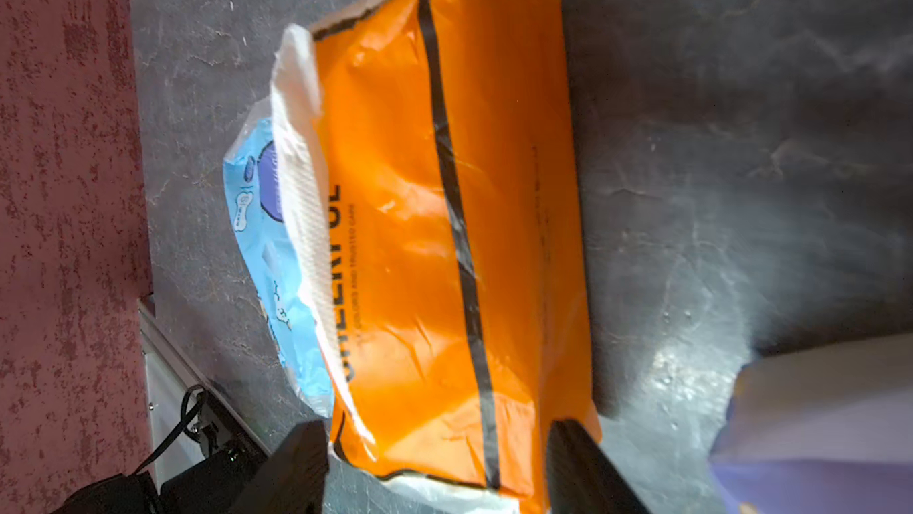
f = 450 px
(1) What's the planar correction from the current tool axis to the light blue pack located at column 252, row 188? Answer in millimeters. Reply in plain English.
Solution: The sideways and vertical offset from the gripper's axis to the light blue pack located at column 252, row 188 is 99 millimeters to the left and 20 millimeters down.
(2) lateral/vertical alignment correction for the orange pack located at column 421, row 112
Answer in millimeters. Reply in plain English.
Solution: Move 3 millimeters to the left and 53 millimeters up to align with the orange pack located at column 421, row 112.
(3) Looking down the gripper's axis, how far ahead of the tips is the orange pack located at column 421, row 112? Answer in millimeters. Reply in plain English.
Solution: About 51 millimeters.
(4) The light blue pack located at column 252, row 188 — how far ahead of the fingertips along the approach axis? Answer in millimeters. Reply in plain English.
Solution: 158 millimeters or so.
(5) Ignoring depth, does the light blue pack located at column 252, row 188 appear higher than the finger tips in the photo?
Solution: Yes.
